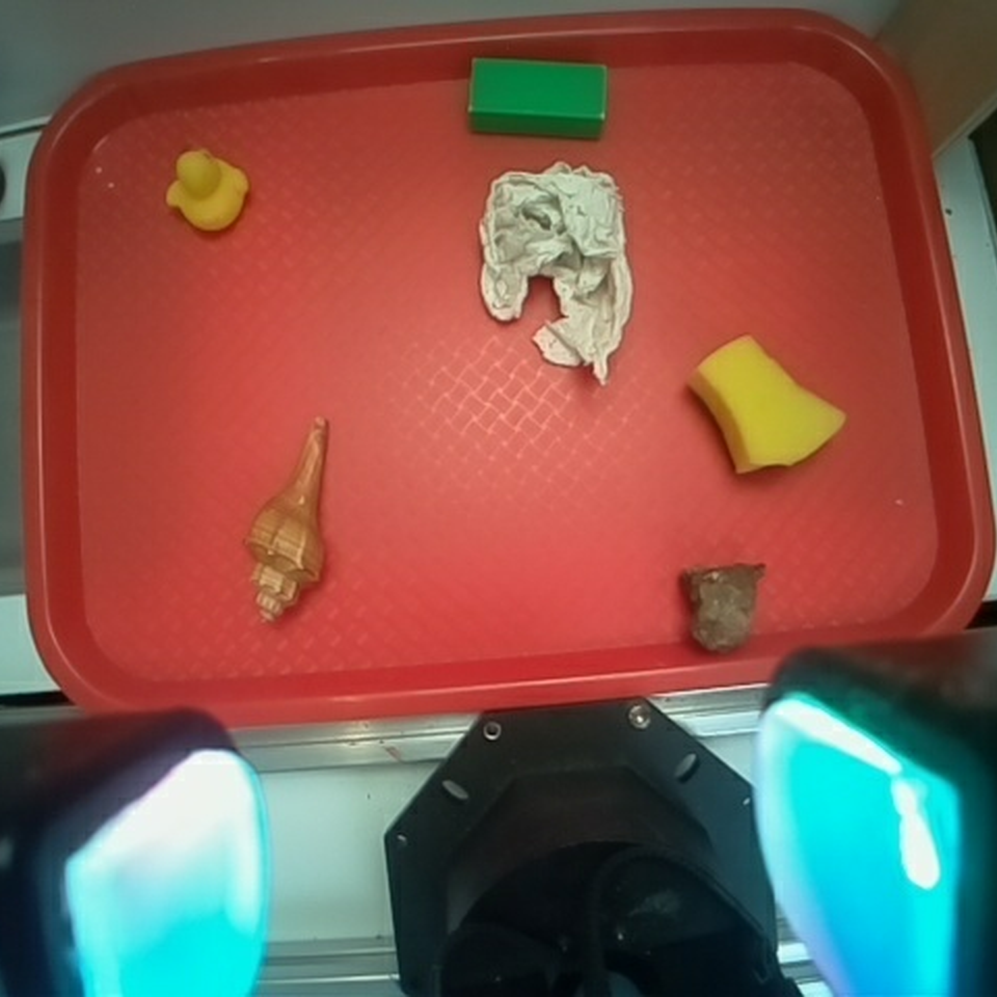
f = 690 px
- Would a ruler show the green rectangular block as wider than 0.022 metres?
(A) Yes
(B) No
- A
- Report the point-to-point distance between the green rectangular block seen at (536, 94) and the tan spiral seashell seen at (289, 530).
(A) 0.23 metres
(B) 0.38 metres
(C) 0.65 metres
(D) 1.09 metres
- A
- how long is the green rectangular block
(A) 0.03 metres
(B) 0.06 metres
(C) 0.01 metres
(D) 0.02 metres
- B
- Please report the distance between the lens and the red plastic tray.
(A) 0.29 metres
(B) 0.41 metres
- A
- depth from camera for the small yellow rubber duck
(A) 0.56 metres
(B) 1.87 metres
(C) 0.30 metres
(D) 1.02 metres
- C
